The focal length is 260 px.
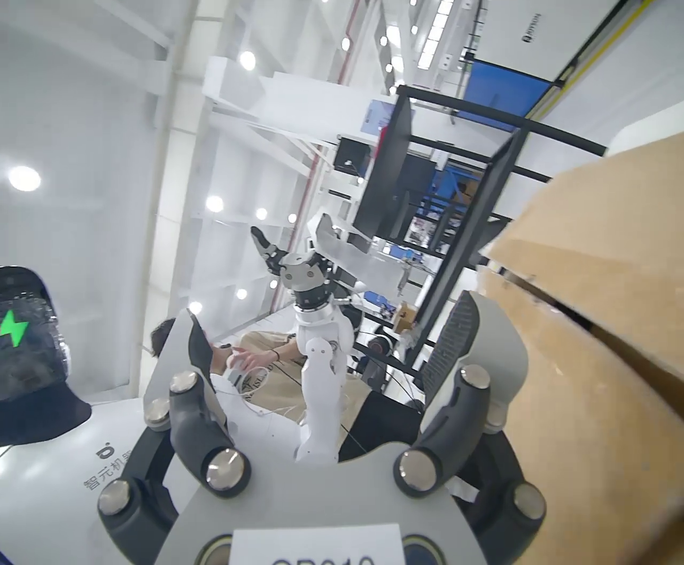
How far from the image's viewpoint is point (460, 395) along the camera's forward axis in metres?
0.071

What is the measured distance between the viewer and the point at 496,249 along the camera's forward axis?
0.296 meters

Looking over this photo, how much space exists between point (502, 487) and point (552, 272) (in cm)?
16.2

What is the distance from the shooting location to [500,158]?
720 mm

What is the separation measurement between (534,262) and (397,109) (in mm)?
706

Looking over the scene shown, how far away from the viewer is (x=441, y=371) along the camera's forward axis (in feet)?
0.276

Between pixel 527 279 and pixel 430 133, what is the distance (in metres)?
4.066

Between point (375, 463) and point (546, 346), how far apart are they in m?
0.166

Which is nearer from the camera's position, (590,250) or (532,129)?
(590,250)

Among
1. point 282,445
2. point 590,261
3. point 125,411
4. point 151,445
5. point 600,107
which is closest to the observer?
point 151,445

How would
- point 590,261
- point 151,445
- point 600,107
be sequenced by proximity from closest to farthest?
point 151,445 < point 590,261 < point 600,107

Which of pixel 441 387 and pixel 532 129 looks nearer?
pixel 441 387

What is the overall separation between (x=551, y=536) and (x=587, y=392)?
0.067m

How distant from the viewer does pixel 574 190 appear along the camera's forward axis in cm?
20.5

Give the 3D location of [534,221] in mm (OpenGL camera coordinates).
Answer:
(197, 57, -250)

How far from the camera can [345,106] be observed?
11.926ft

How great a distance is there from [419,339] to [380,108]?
3.800 m

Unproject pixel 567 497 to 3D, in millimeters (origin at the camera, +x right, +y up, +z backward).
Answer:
(102, -96, -103)

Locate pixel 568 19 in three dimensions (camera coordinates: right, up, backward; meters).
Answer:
(1.654, 1.859, -1.563)

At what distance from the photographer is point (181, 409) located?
0.070m

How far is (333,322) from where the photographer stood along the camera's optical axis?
0.464 meters

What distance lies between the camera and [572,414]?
0.121 m

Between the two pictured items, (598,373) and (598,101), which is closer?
(598,373)
